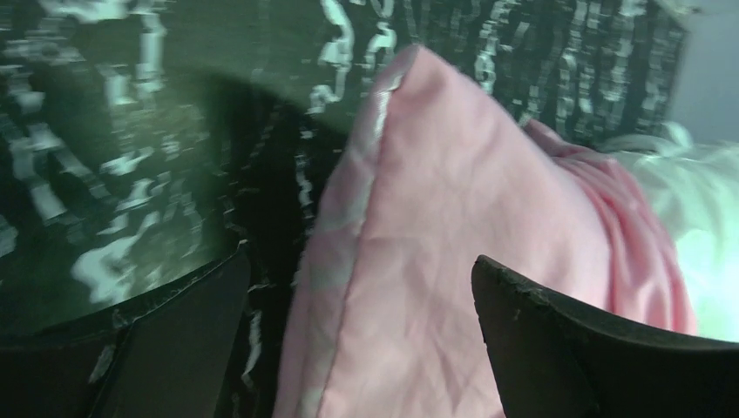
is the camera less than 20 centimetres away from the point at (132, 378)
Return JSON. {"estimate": true}
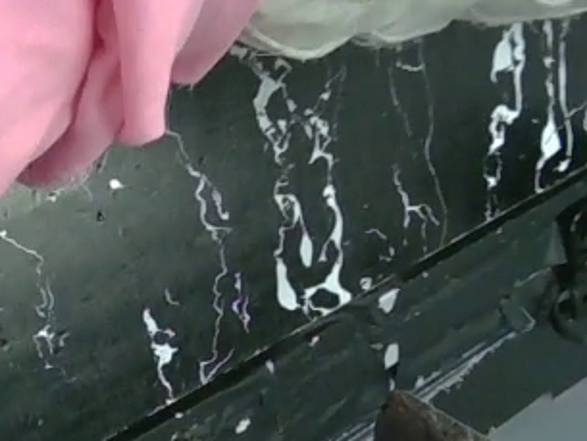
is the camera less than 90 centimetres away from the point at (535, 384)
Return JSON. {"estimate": true}
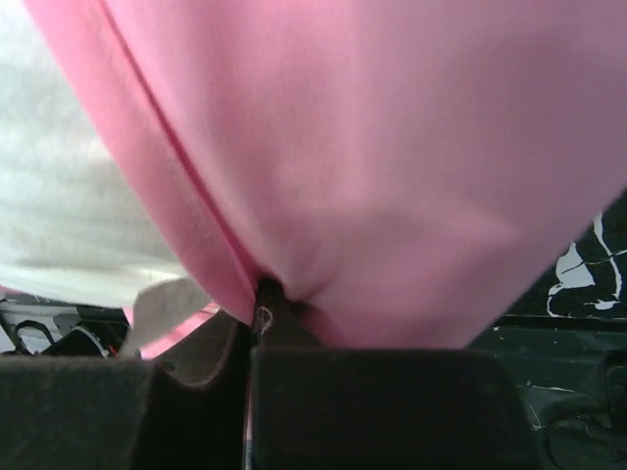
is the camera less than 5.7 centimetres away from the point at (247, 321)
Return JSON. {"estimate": false}
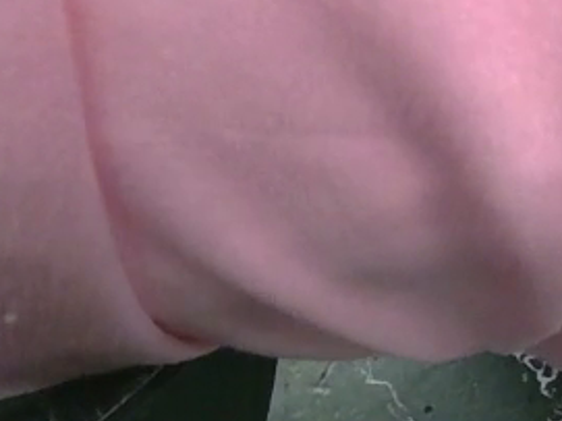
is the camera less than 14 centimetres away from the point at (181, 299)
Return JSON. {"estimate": true}
